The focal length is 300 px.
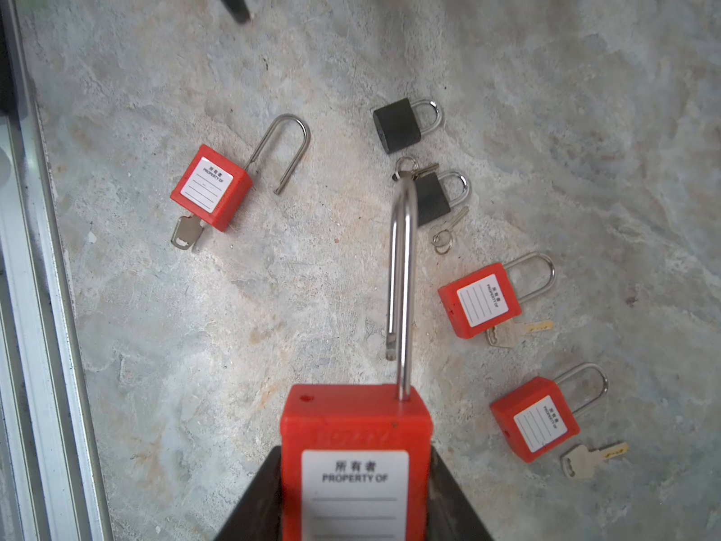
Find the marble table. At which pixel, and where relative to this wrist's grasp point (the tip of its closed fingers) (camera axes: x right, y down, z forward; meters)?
(163, 327), offset (-0.149, -0.014, 0.138)

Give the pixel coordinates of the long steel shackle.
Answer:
[404,280]

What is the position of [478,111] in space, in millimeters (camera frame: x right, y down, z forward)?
(94, -119, 259)

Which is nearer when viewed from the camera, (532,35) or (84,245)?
(84,245)

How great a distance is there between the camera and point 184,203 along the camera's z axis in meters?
0.217

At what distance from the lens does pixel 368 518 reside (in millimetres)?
73

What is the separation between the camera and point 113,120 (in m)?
0.242

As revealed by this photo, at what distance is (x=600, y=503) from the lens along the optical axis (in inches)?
9.28

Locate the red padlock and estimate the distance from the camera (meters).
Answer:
(357, 422), 0.071 meters

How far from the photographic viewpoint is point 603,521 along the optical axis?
0.234 meters

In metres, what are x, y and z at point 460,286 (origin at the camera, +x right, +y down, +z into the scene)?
(0.072, 0.012, 0.225)

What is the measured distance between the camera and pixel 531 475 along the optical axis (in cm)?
23.5

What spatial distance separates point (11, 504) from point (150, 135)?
287mm

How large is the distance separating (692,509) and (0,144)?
1.990ft

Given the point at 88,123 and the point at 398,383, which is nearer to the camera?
the point at 398,383

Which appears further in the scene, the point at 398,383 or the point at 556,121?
the point at 556,121

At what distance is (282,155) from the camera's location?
24.7 centimetres

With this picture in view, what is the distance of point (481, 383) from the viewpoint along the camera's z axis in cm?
23.9

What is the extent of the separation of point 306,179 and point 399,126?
0.081 m

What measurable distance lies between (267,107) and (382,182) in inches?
4.30
